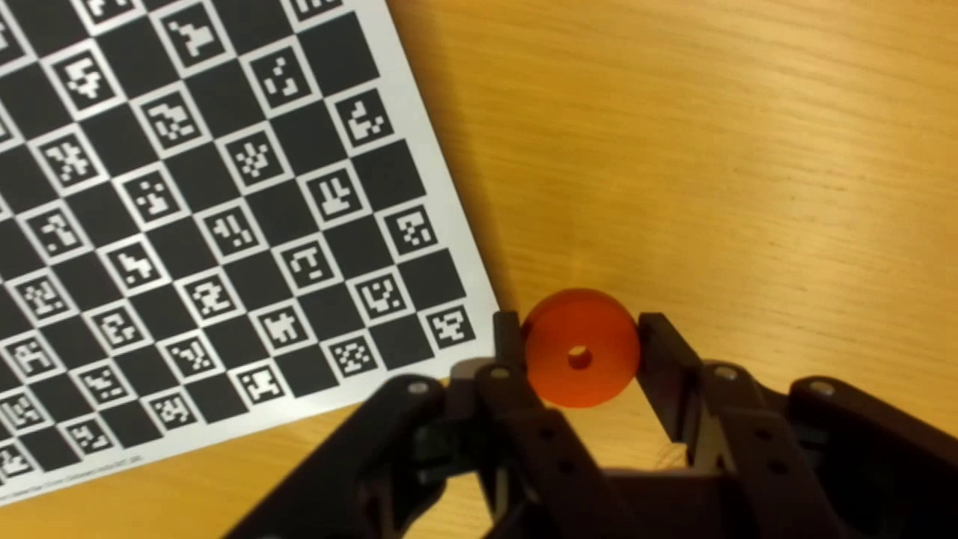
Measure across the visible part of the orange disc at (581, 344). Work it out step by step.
Actual span ≈ 3.7 cm
Opposite edges: (575, 289), (588, 407)
Apparent span = √((588 - 575)² + (407 - 289)²) = 119 px
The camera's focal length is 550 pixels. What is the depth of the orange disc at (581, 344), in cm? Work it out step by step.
Depth = focal length · actual span / apparent span = 550 · 3.7 / 119 = 17.1 cm
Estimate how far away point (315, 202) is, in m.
0.189
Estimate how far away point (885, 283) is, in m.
0.202
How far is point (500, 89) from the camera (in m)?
0.186
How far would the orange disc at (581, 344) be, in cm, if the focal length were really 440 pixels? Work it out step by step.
Depth = focal length · actual span / apparent span = 440 · 3.7 / 119 = 13.7 cm
